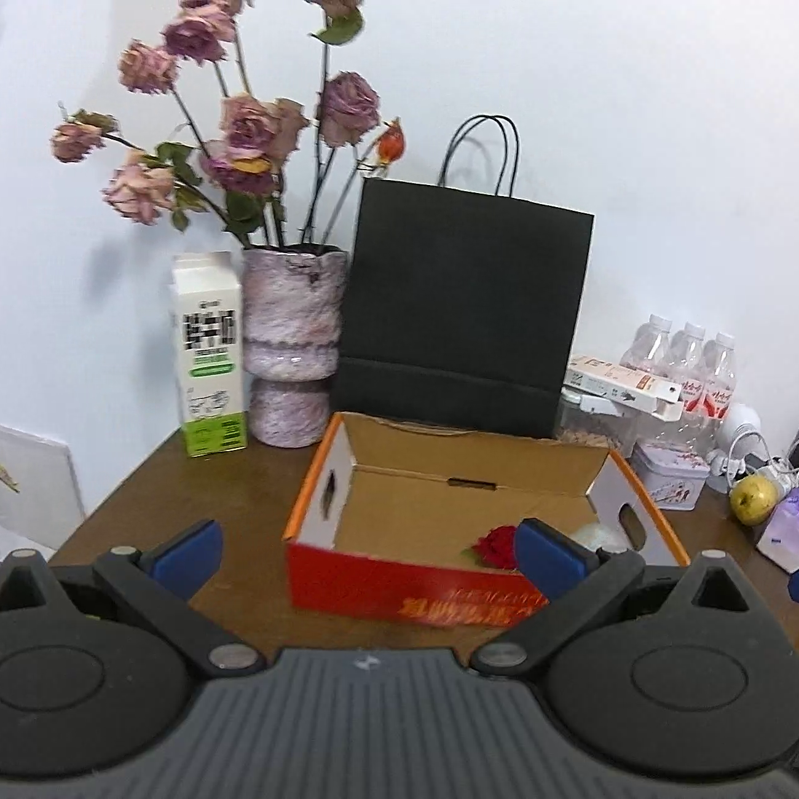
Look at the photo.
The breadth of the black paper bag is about 25.0cm.
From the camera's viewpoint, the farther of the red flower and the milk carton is the milk carton.
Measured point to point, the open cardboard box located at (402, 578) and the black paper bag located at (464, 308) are 29.1cm apart.
